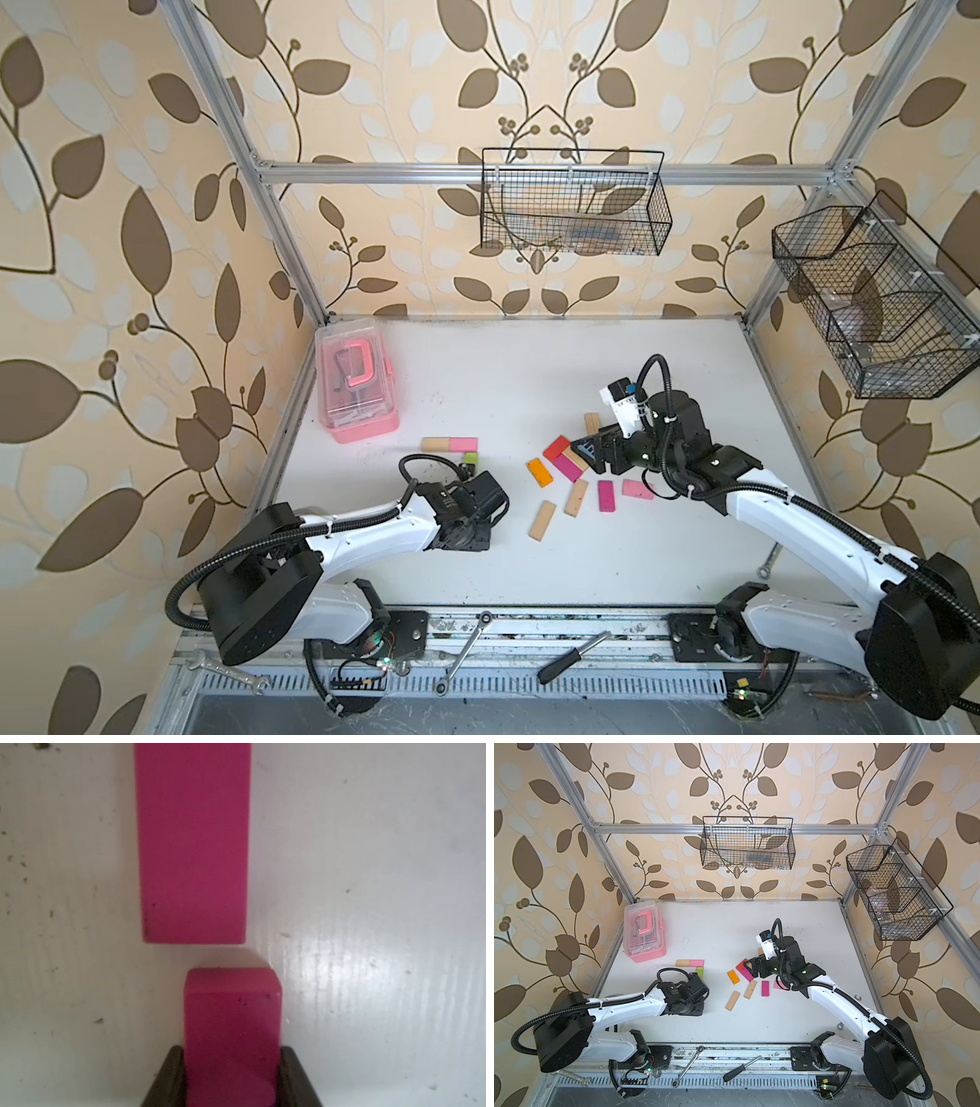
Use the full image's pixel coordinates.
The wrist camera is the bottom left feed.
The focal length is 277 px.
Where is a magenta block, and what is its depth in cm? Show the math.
Pixel: (232, 1013)
Edges: (183, 1060), (279, 1060)
Span in the image = 279 − 183 = 96 px
Physical span ≈ 2.8 cm
Depth = focal length × physical span ÷ span in the image = 277 × 2.8 ÷ 96 = 8.1 cm
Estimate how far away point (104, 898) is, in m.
0.09
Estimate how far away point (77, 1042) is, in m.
0.09
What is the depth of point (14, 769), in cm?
7.7
